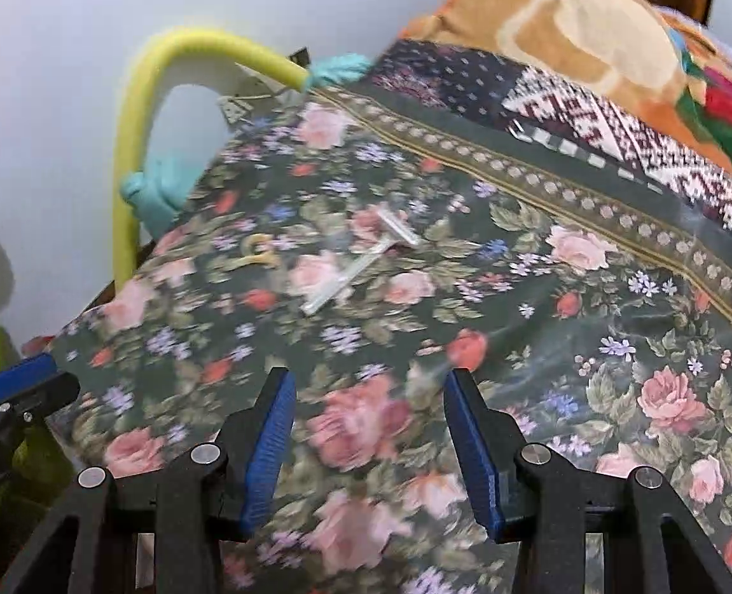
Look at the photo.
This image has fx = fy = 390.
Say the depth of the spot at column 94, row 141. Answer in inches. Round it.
26
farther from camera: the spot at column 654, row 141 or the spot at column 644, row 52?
spot at column 644, row 52
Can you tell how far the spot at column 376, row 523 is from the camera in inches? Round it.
8
